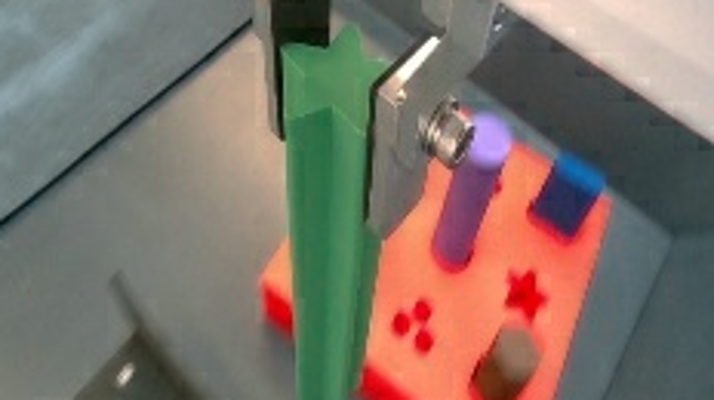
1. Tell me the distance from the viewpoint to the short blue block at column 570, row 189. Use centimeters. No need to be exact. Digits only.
39
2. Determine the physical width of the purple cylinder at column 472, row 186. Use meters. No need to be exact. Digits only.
0.03
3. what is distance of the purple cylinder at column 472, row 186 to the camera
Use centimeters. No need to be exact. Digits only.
34
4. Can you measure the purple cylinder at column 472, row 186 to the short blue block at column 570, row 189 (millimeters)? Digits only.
109
